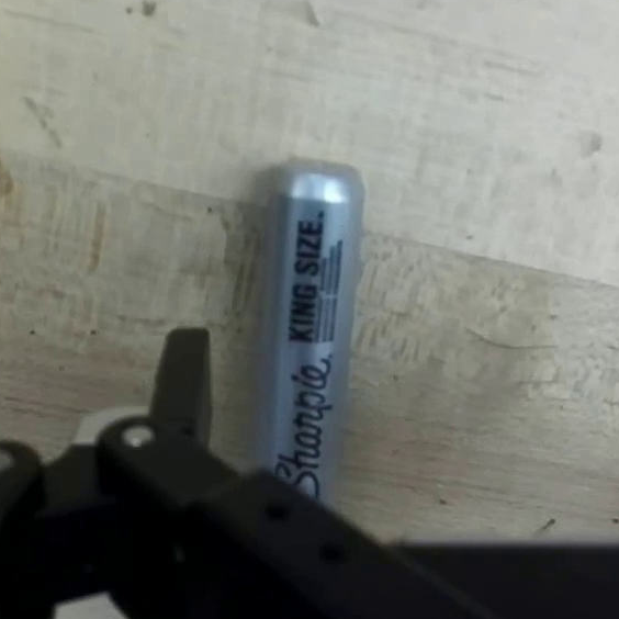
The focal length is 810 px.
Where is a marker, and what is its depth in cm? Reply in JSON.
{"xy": [314, 188], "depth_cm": 16.9}
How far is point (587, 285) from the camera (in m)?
0.20
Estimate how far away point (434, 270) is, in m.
0.19
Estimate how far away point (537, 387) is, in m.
0.20
